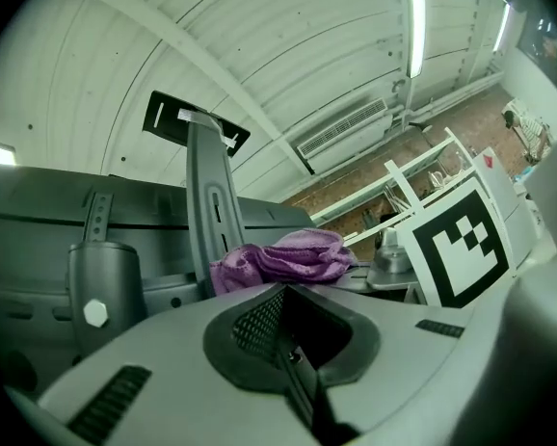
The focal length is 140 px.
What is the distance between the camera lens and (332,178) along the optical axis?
2.23m

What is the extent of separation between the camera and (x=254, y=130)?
1.44 meters

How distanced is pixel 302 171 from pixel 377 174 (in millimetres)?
1182

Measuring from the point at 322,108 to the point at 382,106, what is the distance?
761mm

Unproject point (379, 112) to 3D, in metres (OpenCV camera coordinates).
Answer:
(1.228, -1.336, 1.266)

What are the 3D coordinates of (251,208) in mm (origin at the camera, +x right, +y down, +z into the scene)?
(-78, -42, 422)

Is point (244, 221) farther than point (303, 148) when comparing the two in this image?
No

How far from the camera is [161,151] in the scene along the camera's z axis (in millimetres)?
1193

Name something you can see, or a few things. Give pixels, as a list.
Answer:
- grey cylinder (102, 282)

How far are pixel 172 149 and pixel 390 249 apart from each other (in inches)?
72.35

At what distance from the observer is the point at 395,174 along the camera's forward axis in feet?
4.08

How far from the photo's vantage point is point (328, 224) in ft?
7.20

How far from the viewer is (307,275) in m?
0.09

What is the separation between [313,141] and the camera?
159.3cm

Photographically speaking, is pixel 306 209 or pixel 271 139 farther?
pixel 306 209

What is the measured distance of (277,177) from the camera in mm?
2406

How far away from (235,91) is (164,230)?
1.21m

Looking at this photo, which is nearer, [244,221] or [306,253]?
[306,253]
